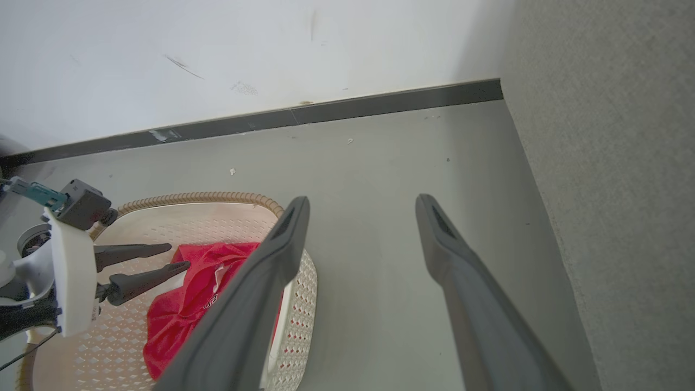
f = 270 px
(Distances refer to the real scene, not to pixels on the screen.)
Question: distance between the spot at (644, 208) and the spot at (435, 108)?
Answer: 15.9in

Question: Is the spot at (644, 208) at less than 4in from the camera? Reply YES or NO.
Answer: NO

Question: Find the distance between the spot at (605, 206) and the spot at (419, 140).
Answer: 12.9in

Question: How much distance separates the camera from the spot at (492, 198)?
Answer: 15.3in

